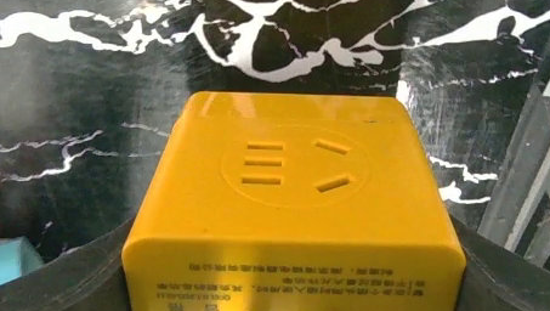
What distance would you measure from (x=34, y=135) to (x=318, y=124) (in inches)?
3.91

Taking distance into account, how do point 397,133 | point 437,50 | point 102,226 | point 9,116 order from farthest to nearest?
point 102,226, point 9,116, point 437,50, point 397,133

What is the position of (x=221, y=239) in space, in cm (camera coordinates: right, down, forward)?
(-0.9, 1.4, 9.0)

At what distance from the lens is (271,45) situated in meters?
0.142

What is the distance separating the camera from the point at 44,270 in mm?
93

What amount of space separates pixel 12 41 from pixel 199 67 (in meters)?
0.051

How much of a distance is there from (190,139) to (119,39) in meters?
0.045

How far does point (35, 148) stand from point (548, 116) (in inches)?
6.68

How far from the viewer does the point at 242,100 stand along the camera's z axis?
13.2cm

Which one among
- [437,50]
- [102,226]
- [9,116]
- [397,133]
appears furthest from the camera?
[102,226]

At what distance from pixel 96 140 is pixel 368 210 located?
0.106m

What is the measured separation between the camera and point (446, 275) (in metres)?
0.091

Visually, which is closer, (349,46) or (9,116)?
(349,46)

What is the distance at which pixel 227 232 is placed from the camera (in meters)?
0.091

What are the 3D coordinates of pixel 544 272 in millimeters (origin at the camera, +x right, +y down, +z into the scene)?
(46, 20, 88)

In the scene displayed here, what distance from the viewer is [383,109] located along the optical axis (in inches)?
5.06

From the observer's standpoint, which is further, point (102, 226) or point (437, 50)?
point (102, 226)

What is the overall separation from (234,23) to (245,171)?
50mm

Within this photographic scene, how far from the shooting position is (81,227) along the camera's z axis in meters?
0.204

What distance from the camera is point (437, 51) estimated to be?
0.140 meters

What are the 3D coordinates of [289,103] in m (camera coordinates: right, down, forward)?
(0.004, -0.013, 0.130)

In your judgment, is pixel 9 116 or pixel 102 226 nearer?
pixel 9 116

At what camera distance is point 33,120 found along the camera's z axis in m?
0.166
